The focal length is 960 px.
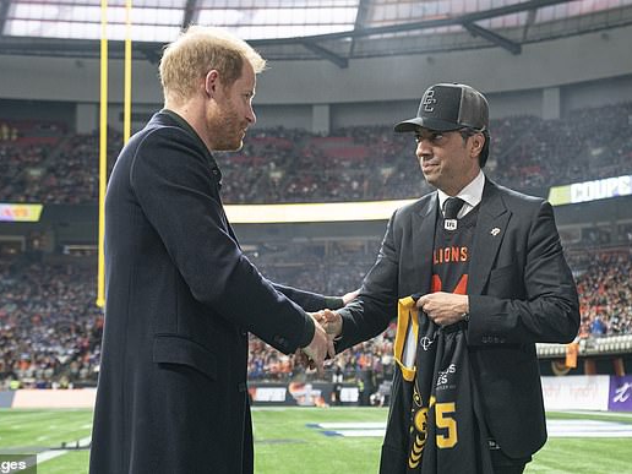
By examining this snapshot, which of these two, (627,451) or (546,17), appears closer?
(627,451)

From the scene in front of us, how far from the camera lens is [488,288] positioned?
11.6 ft

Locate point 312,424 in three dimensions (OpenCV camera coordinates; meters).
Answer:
(-0.07, 3.98, 20.50)

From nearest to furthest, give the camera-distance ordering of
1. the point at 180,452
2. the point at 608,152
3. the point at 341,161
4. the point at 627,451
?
1. the point at 180,452
2. the point at 627,451
3. the point at 608,152
4. the point at 341,161

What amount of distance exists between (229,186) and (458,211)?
4242cm

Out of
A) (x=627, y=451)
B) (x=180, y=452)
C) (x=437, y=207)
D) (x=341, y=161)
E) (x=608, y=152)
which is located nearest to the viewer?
(x=180, y=452)

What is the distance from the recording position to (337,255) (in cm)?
4661

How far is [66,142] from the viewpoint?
47.9 meters

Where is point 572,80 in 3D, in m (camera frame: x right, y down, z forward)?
(11.52, -7.04, 43.46)

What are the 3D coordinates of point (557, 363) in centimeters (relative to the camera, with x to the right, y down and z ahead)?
(740, 386, 2960)

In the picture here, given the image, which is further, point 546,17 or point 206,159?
point 546,17

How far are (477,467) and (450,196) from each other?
1051 millimetres

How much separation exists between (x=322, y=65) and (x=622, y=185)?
1883 centimetres

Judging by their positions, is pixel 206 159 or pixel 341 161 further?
pixel 341 161

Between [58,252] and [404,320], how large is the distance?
45556mm

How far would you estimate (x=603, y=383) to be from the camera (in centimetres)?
2691

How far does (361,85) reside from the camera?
48478 millimetres

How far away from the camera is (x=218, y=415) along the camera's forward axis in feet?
10.6

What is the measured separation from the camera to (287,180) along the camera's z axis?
47.5 m

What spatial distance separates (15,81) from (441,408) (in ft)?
154

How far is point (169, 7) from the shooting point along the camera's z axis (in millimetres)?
43591

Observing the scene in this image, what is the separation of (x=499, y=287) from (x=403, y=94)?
147ft

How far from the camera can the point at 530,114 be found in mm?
46225
